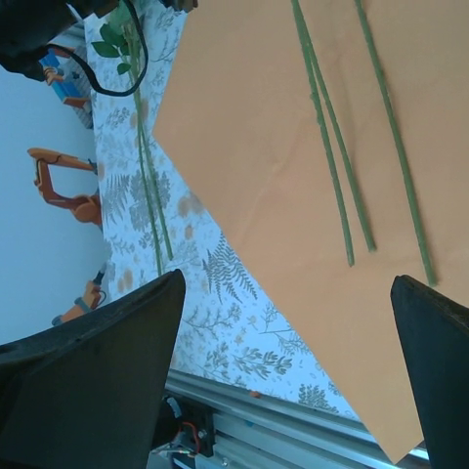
Question: Name the horizontal side of the thin green stem at (x=409, y=186), as seen in the picture, where the gripper is.
A. left
B. right
Answer: A. left

Question: Would the gripper fingertips overshoot the thin green stem at (x=409, y=186) given a forward move of 100 mm?
A. No
B. Yes
Answer: A. No

